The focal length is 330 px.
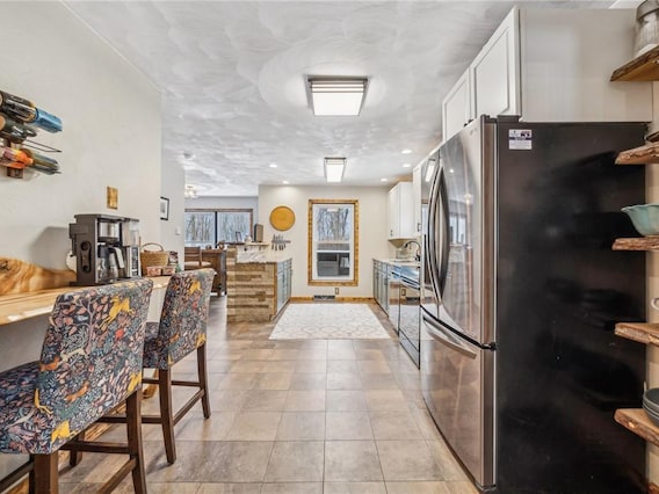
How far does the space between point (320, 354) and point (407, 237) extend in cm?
279

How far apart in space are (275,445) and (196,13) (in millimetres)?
2550

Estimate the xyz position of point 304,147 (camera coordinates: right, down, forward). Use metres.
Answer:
(-0.33, -1.31, 4.41)

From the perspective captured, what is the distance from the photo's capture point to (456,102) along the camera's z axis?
227cm

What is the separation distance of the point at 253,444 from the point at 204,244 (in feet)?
26.4

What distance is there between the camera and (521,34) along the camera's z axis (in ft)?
5.20

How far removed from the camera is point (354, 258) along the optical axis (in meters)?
7.17

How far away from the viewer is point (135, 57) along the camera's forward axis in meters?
2.34

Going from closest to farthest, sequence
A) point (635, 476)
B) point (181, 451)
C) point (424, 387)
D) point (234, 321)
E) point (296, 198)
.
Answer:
point (635, 476), point (181, 451), point (424, 387), point (234, 321), point (296, 198)

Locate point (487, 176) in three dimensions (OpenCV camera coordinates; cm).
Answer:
(76, -34, 160)

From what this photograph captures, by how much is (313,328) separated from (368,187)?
363 centimetres

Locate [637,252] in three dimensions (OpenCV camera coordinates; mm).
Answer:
(1452, 24, 1561)

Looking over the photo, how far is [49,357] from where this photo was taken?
1121mm

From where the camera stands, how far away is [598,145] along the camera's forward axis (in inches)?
61.9

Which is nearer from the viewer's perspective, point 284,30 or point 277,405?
point 284,30

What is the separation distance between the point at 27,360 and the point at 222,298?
5.60 m

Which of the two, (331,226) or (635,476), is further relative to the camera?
(331,226)

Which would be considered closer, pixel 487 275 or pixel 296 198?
pixel 487 275

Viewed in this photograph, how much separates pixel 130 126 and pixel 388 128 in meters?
2.44

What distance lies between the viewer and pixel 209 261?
749 cm

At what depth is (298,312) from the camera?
226 inches

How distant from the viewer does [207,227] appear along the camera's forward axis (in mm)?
9374

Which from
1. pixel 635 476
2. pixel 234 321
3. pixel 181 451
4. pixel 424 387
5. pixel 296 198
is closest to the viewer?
pixel 635 476
